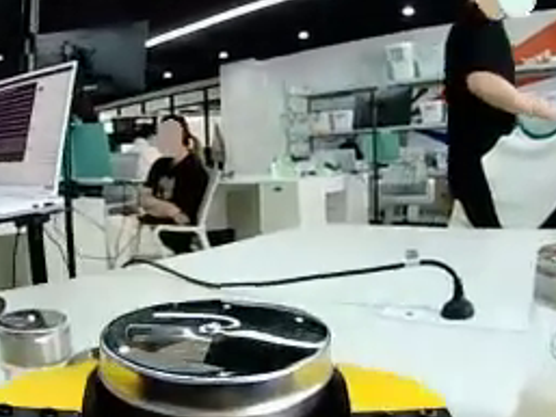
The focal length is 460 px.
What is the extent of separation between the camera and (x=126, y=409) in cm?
8.6

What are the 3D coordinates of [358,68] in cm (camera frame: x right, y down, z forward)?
(94.3, -158.4, 501.6)

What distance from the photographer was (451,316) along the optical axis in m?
0.52

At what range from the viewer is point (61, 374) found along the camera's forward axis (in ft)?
0.30

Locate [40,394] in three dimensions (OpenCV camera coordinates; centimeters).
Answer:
(-4.8, 4.1, 8.2)

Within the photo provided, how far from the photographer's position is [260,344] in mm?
99

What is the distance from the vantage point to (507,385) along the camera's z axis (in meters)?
0.33

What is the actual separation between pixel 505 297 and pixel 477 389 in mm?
300

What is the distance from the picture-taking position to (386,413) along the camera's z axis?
8.6 cm

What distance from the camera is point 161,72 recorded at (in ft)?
17.24

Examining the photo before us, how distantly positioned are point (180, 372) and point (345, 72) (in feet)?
17.30

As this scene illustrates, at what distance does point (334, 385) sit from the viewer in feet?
0.33

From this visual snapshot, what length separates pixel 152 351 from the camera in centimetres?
9.3

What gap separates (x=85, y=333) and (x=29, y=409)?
49.4 centimetres

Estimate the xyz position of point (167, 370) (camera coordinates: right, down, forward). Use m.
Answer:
(-0.021, 0.033, 0.086)
